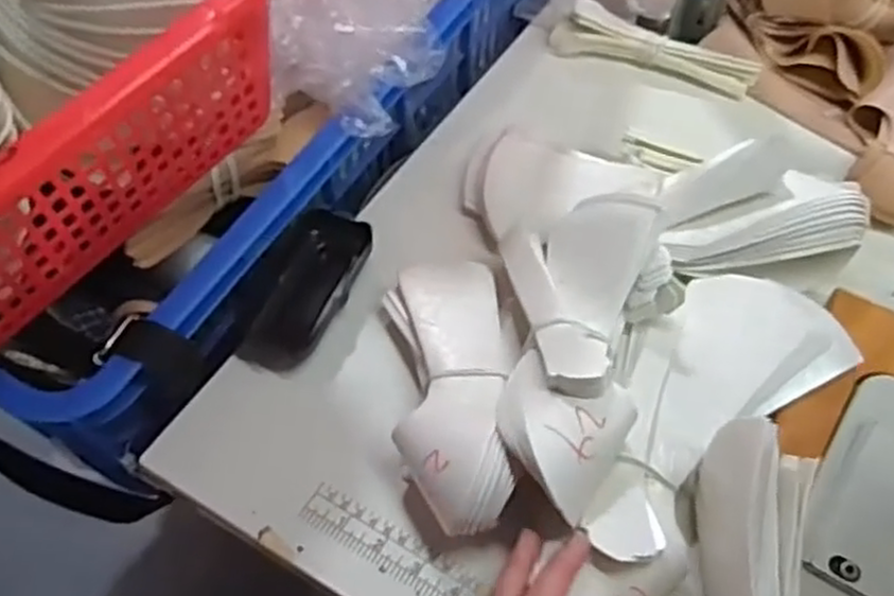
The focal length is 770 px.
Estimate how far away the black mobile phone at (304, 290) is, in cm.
50.6
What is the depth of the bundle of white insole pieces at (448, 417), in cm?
45.8
